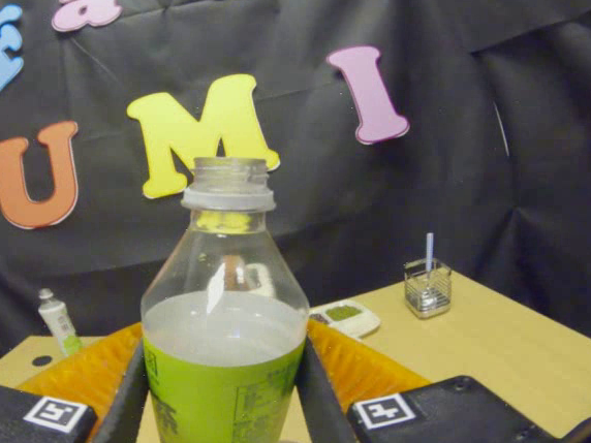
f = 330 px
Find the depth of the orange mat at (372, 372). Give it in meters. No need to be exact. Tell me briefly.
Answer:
Looking through the camera, the orange mat at (372, 372) is about 0.10 m away.
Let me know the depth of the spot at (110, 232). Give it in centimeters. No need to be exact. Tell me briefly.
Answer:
The z-distance from the camera to the spot at (110, 232) is 72 cm.
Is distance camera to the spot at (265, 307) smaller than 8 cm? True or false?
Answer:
False.
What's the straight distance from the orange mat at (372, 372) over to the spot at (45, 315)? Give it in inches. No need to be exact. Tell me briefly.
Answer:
From the orange mat at (372, 372) to the spot at (45, 315) it is 27 in.
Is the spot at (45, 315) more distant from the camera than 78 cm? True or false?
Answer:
False.
